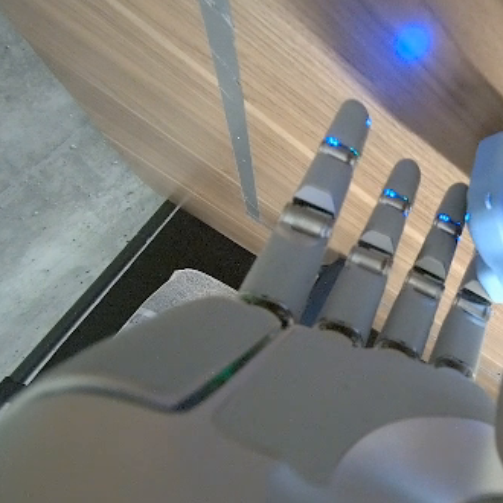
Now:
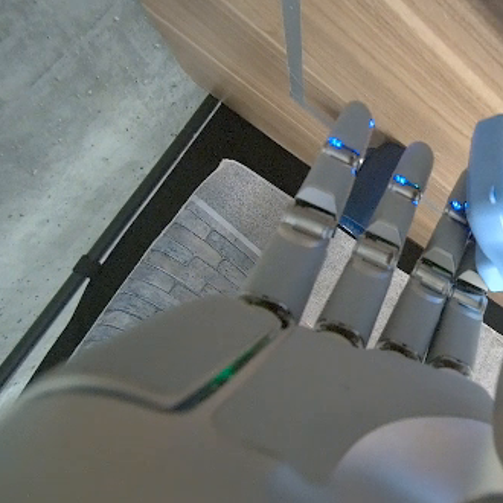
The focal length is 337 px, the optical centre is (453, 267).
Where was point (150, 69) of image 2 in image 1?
[105, 183]
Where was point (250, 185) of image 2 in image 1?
[206, 289]
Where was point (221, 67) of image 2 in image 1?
[177, 183]
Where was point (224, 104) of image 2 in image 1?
[182, 209]
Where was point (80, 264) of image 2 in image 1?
[0, 388]
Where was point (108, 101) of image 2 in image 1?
[56, 217]
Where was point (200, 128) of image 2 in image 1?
[155, 233]
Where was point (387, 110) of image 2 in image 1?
[338, 237]
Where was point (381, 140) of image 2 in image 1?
[335, 256]
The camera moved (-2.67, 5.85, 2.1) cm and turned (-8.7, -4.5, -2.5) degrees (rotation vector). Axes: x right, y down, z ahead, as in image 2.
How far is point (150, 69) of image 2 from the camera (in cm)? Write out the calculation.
In image 1: (105, 183)
Lens distortion: small, but non-square pixels can throw off triangulation
Depth by eye ≈ 53.9 cm
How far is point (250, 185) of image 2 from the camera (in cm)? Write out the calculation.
In image 1: (206, 289)
Lens distortion: small, but non-square pixels can throw off triangulation
Depth by eye ≈ 59.9 cm
